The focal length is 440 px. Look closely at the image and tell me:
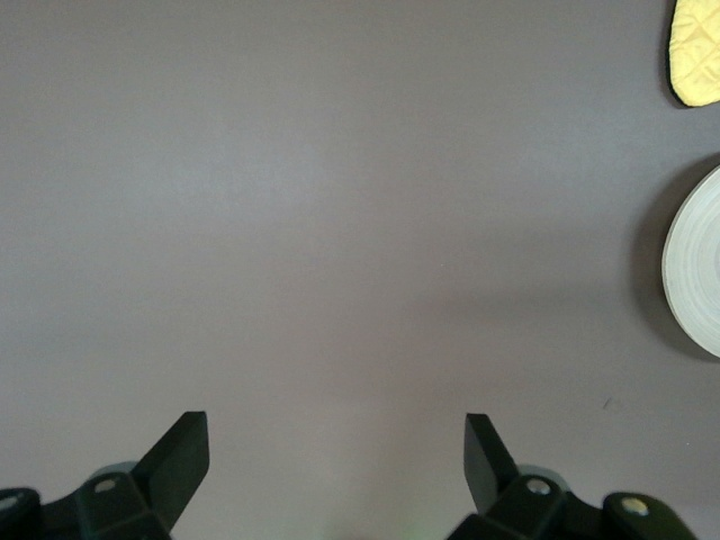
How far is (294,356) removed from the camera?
64.9cm

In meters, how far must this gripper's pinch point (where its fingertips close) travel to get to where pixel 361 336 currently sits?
0.476

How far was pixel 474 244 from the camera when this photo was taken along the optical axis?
24.02 inches

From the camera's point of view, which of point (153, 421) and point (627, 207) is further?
point (153, 421)

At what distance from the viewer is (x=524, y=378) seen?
642 mm

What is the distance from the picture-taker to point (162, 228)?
626 mm

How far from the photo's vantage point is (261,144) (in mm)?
599

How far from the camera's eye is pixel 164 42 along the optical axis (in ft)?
1.917

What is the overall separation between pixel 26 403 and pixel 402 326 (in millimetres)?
603

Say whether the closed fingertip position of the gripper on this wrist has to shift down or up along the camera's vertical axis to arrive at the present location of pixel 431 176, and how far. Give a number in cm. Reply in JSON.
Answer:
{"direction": "up", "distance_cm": 19.7}

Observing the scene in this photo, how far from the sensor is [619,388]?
63.9 centimetres

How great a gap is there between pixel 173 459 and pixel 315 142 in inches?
20.73

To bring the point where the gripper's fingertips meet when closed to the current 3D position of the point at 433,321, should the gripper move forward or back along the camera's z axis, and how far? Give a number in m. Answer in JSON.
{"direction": "forward", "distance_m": 0.467}

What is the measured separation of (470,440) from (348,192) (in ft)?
1.618

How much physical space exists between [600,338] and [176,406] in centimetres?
64.5

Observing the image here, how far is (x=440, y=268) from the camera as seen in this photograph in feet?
2.025

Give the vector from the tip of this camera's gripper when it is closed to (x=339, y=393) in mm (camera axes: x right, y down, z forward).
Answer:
(-26, 116, 492)

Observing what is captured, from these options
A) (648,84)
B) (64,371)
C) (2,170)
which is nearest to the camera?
(648,84)

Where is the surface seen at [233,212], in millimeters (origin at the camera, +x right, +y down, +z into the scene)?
(-184, -89, 616)

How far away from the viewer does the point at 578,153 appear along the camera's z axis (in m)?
0.587

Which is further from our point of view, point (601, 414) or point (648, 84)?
point (601, 414)

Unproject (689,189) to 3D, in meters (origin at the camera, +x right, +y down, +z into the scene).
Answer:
(0.444, -0.116, 0.590)

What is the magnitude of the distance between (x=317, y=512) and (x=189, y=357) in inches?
12.60

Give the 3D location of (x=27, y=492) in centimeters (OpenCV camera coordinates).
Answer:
(-7.9, 5.1, 10.2)

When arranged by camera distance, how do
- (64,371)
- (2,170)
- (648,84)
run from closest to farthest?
(648,84)
(2,170)
(64,371)

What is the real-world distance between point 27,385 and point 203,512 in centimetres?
34.1

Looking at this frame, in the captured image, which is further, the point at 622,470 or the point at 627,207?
the point at 622,470
